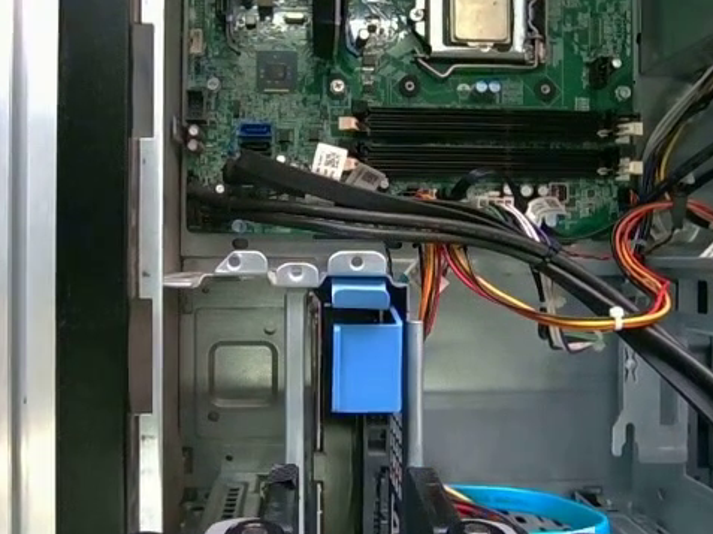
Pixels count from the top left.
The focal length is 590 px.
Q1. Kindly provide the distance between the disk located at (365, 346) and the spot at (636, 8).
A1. 276 millimetres

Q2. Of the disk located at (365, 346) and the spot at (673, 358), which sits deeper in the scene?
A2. the spot at (673, 358)

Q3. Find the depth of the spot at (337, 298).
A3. 172 millimetres

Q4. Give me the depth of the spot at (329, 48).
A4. 275 millimetres

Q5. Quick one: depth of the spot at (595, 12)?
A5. 328 millimetres

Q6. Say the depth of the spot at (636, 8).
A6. 333 millimetres

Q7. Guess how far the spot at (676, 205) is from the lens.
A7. 292 millimetres

